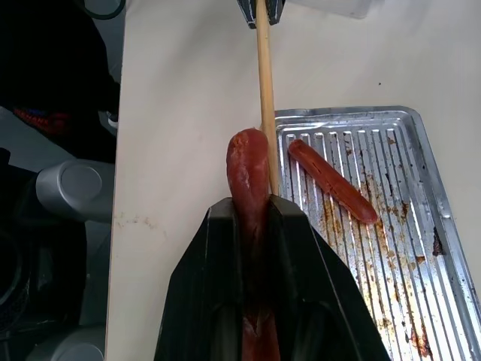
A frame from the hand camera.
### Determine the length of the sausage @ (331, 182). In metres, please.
Around 0.089 m, longest side.

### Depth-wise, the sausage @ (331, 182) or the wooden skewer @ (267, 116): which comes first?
The closer one is the wooden skewer.

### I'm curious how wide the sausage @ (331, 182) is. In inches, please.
Maybe 0.7 in.

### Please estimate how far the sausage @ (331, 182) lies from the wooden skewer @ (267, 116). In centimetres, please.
The distance is about 14.2 cm.

